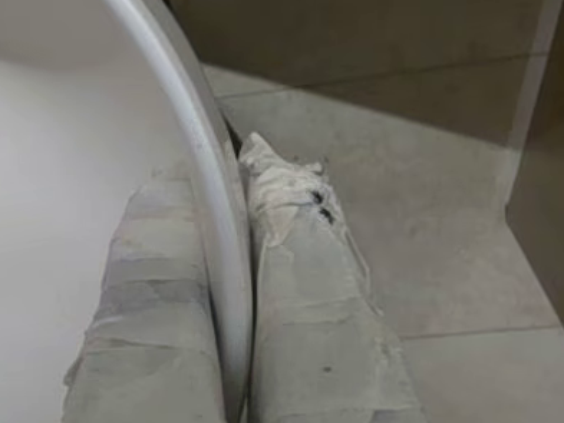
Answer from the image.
Report the point-to-point distance between pixel (x=485, y=377) and pixel (x=554, y=220). Measure in mm. A rough figure will do.
=> 383 millimeters
Measure how far pixel (x=294, y=6) and pixel (x=259, y=0) are from each other. Measure in mm. A rough figure will do.
=> 44 millimeters
Distance of pixel (x=474, y=39) from the lens (mm)? A rough figure will do.
=> 1139 millimeters
